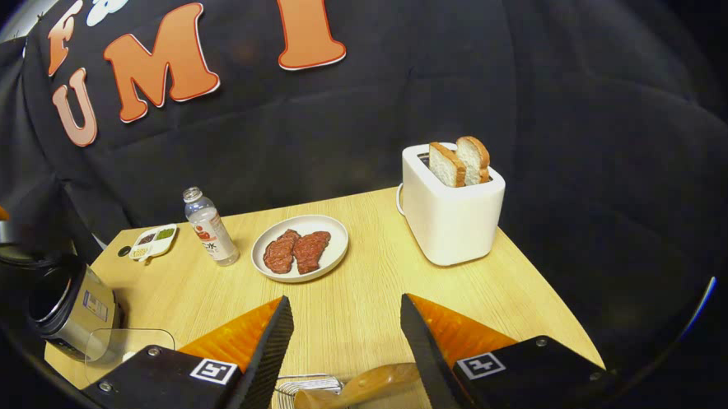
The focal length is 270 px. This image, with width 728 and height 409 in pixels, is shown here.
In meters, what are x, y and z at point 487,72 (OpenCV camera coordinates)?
(0.340, -0.386, 0.570)

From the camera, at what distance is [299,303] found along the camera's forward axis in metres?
0.402

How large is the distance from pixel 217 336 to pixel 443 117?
691mm

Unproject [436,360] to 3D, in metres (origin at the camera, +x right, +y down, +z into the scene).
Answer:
(0.030, 0.069, 0.084)

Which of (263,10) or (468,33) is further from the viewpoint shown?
(468,33)

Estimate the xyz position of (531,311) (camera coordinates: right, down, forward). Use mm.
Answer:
(249, 183, 302)

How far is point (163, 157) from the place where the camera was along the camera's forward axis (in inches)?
23.55

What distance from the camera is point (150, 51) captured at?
40.0 cm

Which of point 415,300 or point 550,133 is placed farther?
point 550,133

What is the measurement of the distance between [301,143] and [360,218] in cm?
25.8

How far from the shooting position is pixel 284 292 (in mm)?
427

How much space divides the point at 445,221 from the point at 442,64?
0.464m

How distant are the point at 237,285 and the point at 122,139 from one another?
25.44 inches

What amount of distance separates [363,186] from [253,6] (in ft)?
2.012

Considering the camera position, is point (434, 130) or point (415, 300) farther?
point (434, 130)

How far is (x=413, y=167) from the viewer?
43.4 cm

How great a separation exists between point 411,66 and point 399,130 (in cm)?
18.9

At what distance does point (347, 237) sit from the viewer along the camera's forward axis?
500mm

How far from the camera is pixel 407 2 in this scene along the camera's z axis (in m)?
0.449

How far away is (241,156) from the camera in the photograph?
633 millimetres

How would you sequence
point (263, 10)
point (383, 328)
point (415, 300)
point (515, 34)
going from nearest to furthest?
point (415, 300) → point (383, 328) → point (263, 10) → point (515, 34)

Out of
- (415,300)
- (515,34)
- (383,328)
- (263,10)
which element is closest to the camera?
(415,300)

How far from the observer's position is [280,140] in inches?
24.43
